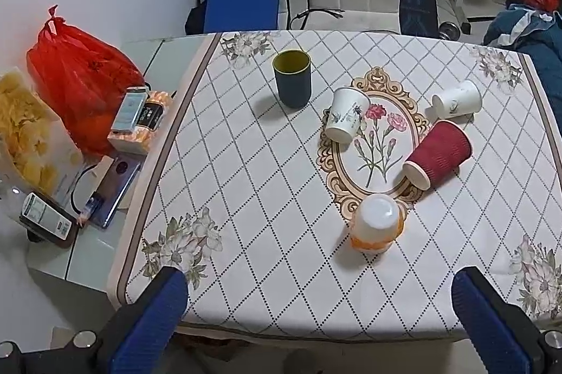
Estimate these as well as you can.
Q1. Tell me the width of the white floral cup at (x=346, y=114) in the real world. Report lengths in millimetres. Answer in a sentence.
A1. For the white floral cup at (x=346, y=114), the width is 61 mm.

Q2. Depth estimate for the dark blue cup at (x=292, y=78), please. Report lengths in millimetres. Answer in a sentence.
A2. The dark blue cup at (x=292, y=78) sits 576 mm from the camera.

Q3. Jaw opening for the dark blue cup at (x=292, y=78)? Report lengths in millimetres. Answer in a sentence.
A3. The true width of the dark blue cup at (x=292, y=78) is 63 mm.

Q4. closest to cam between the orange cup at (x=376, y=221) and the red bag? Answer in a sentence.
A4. Of the orange cup at (x=376, y=221) and the red bag, nearest the camera position is the orange cup.

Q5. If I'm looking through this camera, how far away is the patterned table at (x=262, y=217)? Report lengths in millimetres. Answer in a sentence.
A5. Seen from the camera, the patterned table lies at a depth of 536 mm.

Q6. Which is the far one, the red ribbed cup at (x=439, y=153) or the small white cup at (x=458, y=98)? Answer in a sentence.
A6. Checking the red ribbed cup at (x=439, y=153) against the small white cup at (x=458, y=98), the farther from the camera turns out to be the small white cup.

